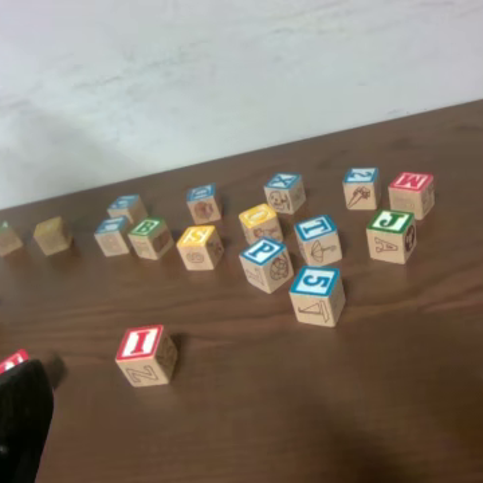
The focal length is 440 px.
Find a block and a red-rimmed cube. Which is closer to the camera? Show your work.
Block: at (146, 357), depth ≈ 29.2 cm
Red-rimmed cube: at (411, 188), depth ≈ 37.7 cm
Compare the depths: 29.2 < 37.7
Closer to the camera: block
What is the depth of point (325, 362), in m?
0.288
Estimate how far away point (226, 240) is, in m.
0.440
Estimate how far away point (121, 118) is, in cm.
59.5
